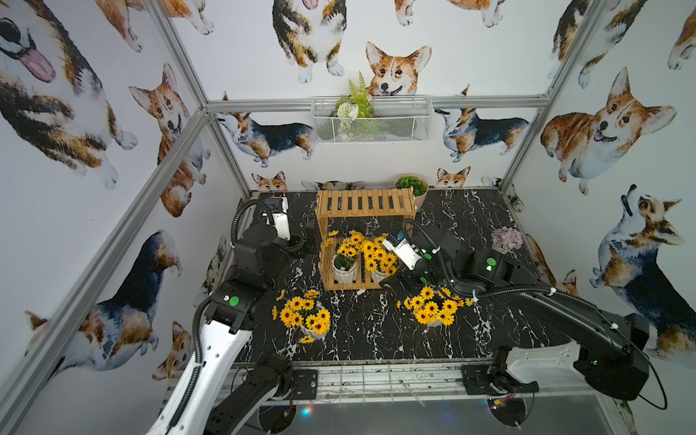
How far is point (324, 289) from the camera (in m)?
0.92
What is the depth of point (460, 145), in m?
1.11
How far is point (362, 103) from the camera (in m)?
0.83
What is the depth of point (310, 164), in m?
1.16
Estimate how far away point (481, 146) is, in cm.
111.7
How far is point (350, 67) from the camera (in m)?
0.88
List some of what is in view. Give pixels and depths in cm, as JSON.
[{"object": "green fern plant", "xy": [356, 104], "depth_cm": 83.3}, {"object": "beige pot green plant", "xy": [419, 185], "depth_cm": 111.0}, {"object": "white wire basket", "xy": [409, 121], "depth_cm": 87.0}]
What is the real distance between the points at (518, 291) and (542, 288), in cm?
4.1
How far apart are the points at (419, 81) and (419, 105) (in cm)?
7.8
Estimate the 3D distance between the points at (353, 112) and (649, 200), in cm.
79.4
